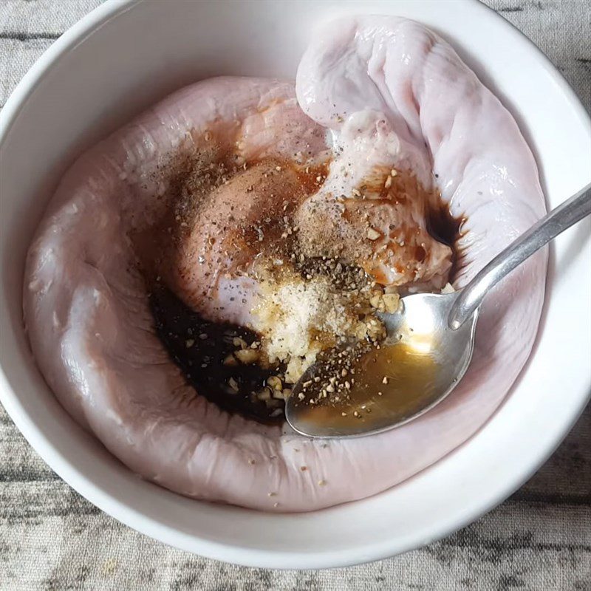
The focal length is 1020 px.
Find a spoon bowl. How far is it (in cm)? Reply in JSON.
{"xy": [391, 374], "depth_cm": 32.1}
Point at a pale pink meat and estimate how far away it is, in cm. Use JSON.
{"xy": [120, 319], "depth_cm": 32.1}
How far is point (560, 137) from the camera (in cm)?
30.8
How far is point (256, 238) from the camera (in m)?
0.332
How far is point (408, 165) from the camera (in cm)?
33.3
